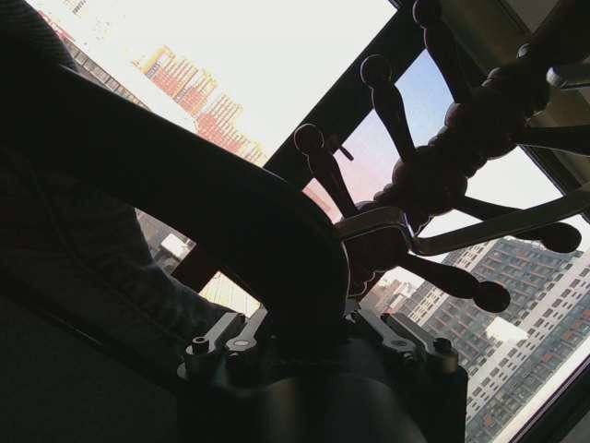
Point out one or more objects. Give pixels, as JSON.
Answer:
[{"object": "black hanger", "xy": [213, 197]}]

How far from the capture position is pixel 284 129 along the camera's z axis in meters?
1.123
